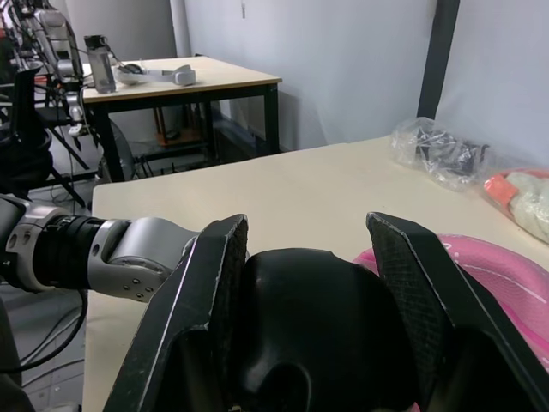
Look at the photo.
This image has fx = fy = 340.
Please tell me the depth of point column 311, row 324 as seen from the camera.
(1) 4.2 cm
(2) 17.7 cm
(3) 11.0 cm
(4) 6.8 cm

4

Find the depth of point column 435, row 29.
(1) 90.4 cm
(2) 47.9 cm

1

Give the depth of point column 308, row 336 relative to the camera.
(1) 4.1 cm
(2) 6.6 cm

2

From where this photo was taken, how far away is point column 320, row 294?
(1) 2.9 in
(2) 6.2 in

1

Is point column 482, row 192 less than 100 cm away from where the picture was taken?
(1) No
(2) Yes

2

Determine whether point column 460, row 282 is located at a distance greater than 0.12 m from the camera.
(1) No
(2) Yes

1

